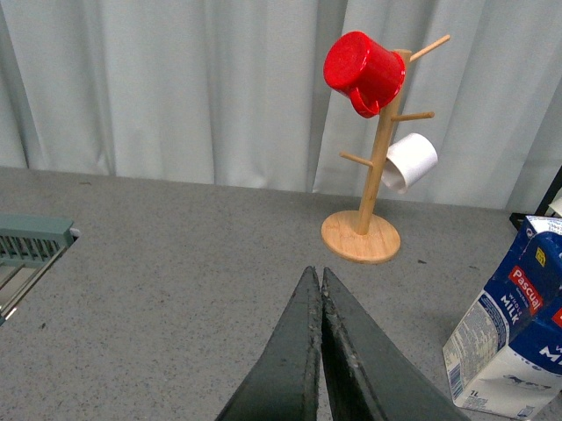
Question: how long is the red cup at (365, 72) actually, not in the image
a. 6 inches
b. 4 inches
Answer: b

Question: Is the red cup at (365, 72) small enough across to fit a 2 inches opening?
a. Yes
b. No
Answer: b

